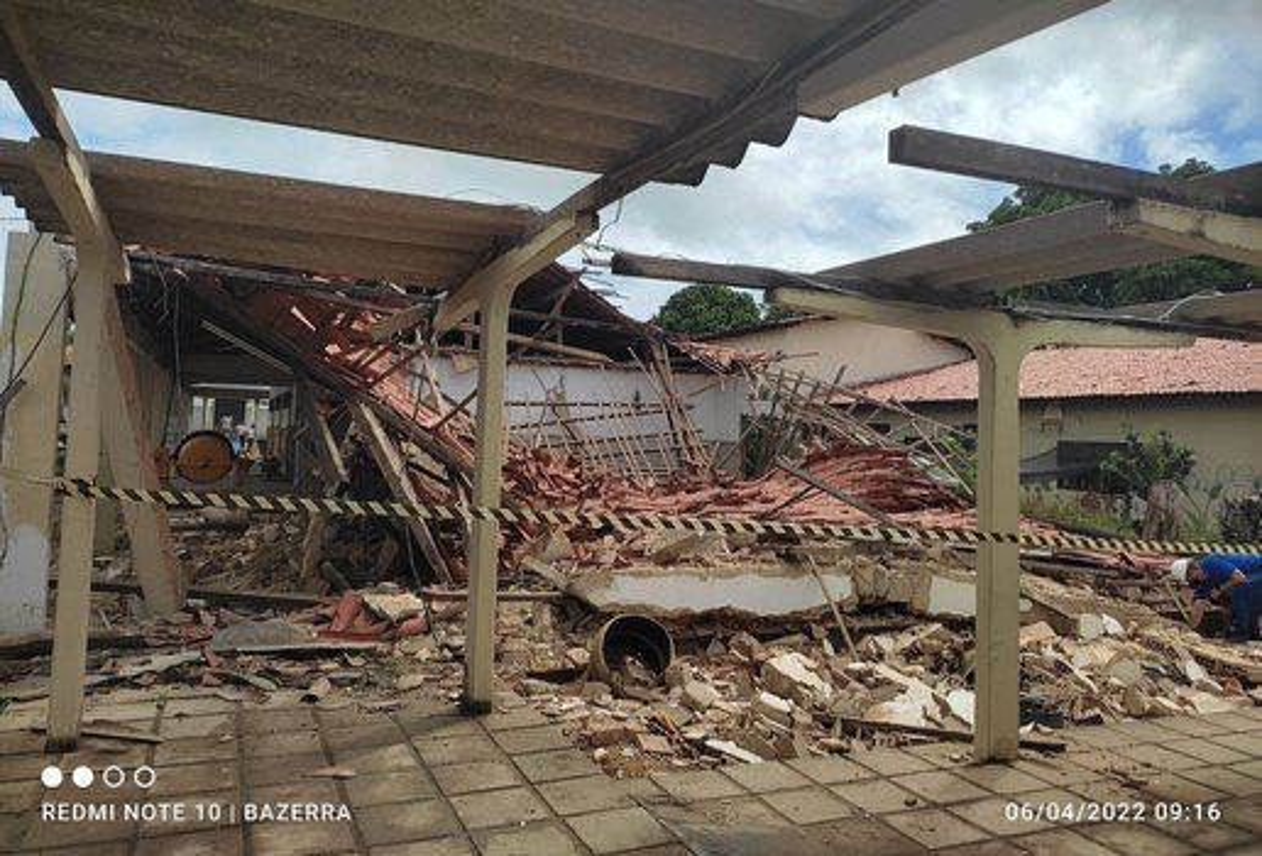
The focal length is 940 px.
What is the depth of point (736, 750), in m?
5.25
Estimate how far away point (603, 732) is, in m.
5.40
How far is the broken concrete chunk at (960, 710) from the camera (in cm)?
623.8
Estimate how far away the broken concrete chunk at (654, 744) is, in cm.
534.2
